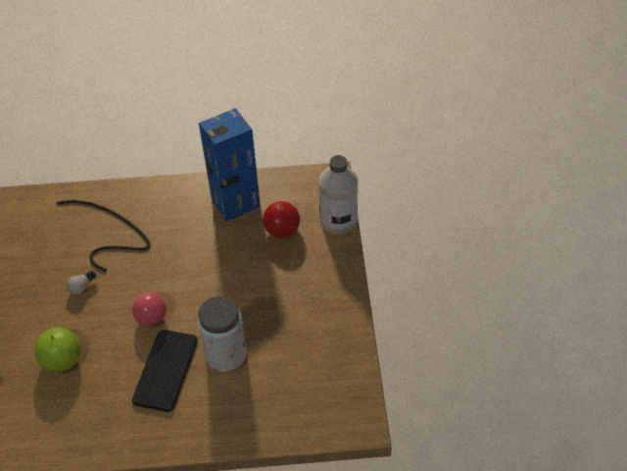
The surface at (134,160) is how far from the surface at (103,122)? About 0.7 ft, straight-line.
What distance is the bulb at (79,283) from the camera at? 4.9 ft, roughly.
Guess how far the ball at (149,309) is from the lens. Roughly 4.7 ft.
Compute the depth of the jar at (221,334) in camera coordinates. That's 4.4 ft.
